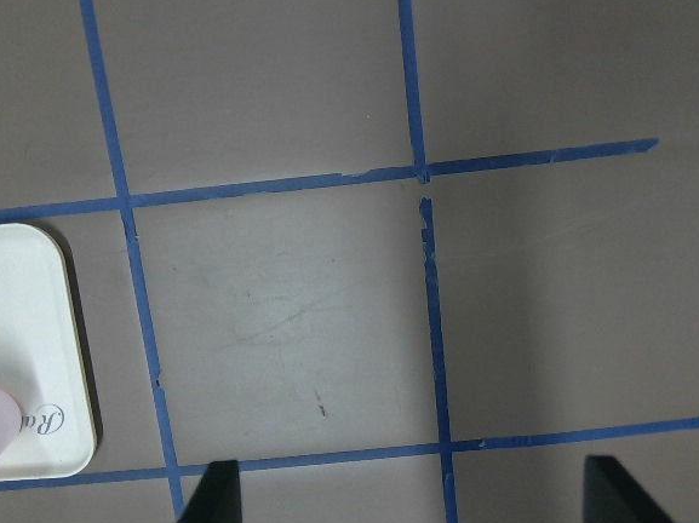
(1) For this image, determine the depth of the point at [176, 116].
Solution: Depth: 44.6 centimeters.
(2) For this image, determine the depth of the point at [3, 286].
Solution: Depth: 47.4 centimeters.
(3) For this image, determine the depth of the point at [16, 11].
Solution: Depth: 43.7 centimeters.
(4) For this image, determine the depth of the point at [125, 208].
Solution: Depth: 46.1 centimeters.
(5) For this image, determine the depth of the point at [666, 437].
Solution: Depth: 47.4 centimeters.
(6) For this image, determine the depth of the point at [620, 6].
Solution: Depth: 41.6 centimeters.
